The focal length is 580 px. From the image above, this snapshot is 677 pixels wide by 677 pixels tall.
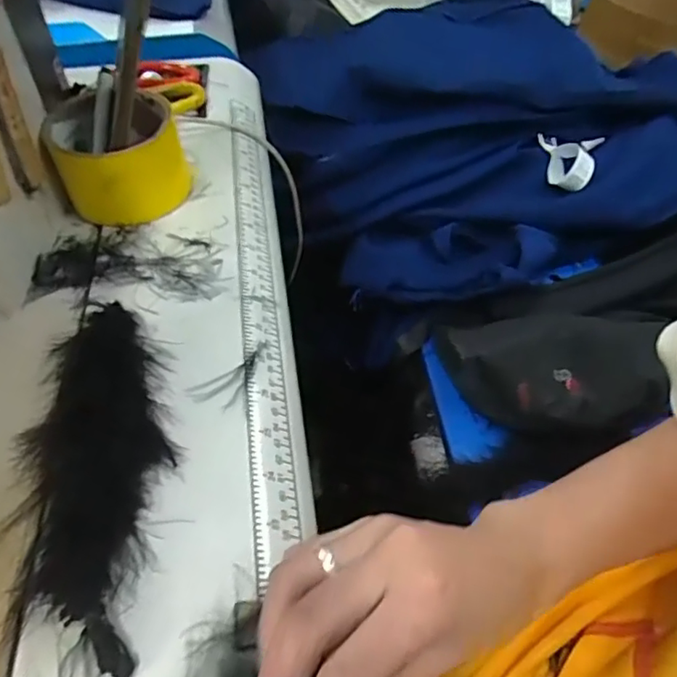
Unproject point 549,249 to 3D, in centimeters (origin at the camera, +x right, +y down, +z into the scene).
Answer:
(27.7, -11.7, 75.0)

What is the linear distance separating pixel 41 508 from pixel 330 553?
141 mm

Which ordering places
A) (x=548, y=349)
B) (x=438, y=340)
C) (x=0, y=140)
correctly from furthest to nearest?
(x=438, y=340)
(x=548, y=349)
(x=0, y=140)

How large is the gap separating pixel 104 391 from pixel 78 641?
4.56 inches

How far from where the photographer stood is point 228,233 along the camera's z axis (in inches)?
15.65

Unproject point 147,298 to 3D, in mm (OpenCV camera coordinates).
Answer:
(-117, -25, 356)

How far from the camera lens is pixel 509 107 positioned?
2.698 feet

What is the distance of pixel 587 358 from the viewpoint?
1.970ft

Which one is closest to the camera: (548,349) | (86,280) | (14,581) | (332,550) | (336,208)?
(332,550)

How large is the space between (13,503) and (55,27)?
0.583 metres

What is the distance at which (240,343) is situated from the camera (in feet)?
1.082

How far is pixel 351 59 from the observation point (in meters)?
0.904

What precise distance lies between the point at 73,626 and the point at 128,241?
24.4 centimetres

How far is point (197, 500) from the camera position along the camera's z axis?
10.53 inches

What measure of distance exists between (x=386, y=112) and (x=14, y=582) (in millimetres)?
737

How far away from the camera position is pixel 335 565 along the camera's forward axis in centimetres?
21.1

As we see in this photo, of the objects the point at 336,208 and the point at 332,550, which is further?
the point at 336,208

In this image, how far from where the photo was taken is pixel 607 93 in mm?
818

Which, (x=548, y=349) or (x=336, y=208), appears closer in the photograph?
(x=548, y=349)

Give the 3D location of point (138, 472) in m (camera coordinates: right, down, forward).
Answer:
(-0.094, 0.063, 0.272)

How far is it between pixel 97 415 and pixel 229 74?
1.321 ft

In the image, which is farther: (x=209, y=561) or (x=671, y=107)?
(x=671, y=107)

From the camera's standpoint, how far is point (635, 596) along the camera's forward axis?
32.4 cm
